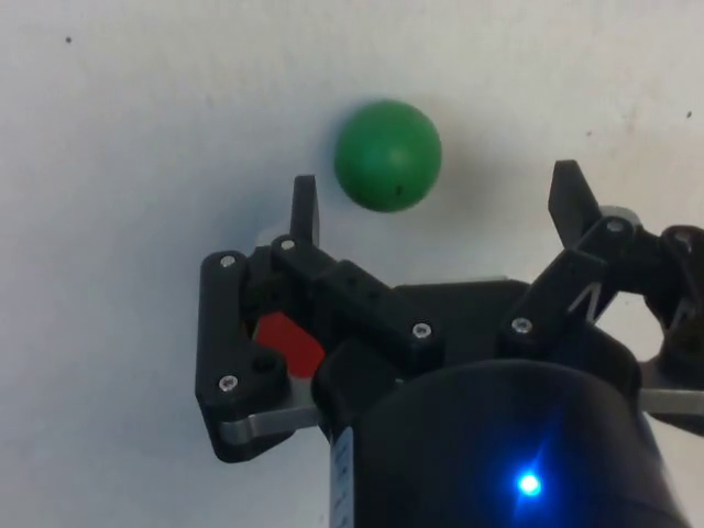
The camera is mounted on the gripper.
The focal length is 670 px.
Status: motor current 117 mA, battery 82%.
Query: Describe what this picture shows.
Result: A black robot gripper with open fingers is over a whitish surface with a green ball in front of it and a red object partly hidden behind its left finger.
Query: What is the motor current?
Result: 117 mA
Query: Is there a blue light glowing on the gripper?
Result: Yes, a bright blue light is glowing on the black body of the gripper.
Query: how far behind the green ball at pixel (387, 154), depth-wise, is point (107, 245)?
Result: 72 millimeters
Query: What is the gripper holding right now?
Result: The gripper isn't holding anything; its fingers are open.
